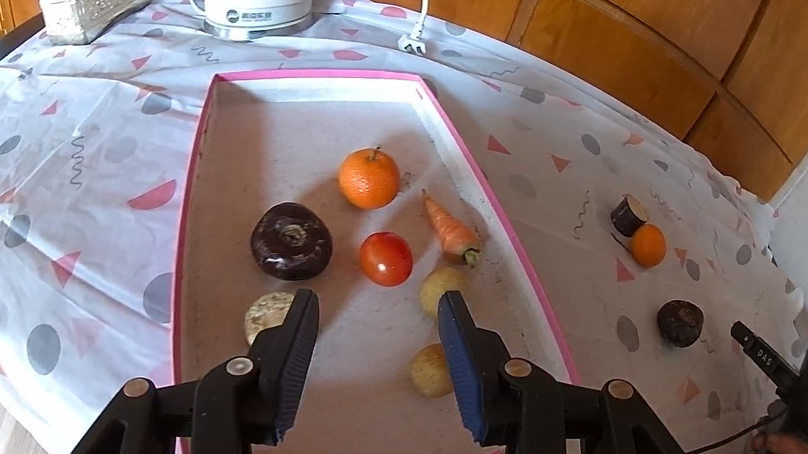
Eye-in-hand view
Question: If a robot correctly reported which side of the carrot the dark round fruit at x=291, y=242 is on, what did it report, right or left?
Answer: left

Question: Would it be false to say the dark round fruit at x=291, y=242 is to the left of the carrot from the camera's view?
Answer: no

